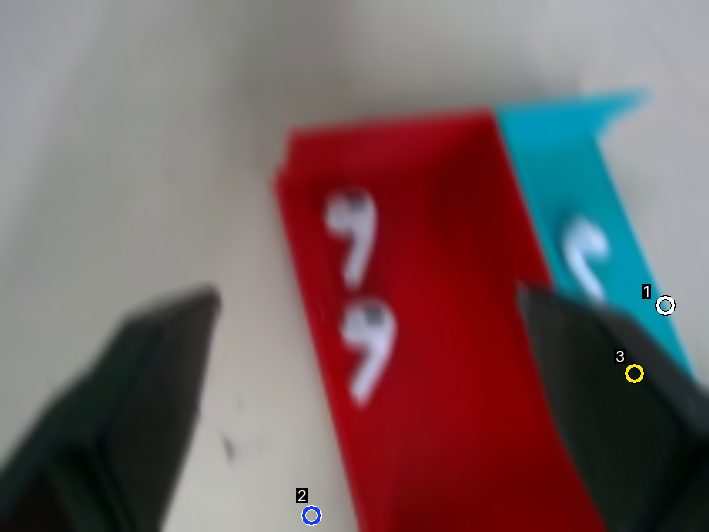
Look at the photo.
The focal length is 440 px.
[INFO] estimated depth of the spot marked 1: 19 cm
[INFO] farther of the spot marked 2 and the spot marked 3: the spot marked 2
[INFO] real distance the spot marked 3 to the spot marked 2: 11 cm
